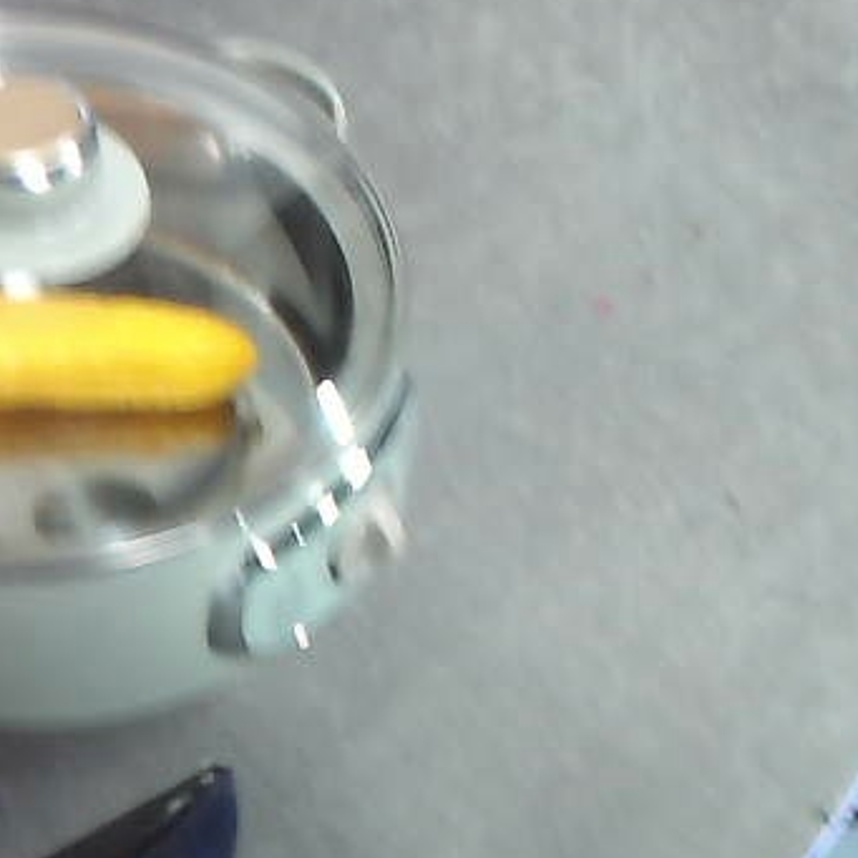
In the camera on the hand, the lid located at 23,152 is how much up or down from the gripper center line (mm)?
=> up 68 mm
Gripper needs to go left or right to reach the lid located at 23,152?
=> left
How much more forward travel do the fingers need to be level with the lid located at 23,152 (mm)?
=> about 233 mm
